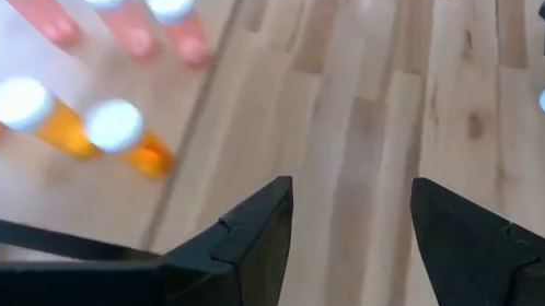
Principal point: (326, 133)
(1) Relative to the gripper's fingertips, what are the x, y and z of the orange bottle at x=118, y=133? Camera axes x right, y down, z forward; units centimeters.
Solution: (-11.5, -1.9, 6.8)
